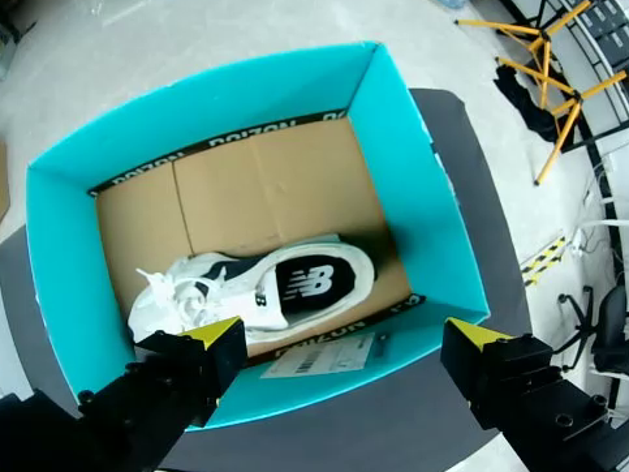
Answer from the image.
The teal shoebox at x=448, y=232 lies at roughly 23 cm from the camera.
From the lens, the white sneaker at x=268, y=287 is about 23 cm away.
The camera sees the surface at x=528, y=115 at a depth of 134 cm.
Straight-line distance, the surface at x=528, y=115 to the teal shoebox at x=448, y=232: 191 cm.
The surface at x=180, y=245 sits 33 cm from the camera.
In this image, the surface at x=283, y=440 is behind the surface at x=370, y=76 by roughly 6 cm.
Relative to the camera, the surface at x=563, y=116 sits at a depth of 129 cm.
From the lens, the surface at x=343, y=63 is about 24 cm away.
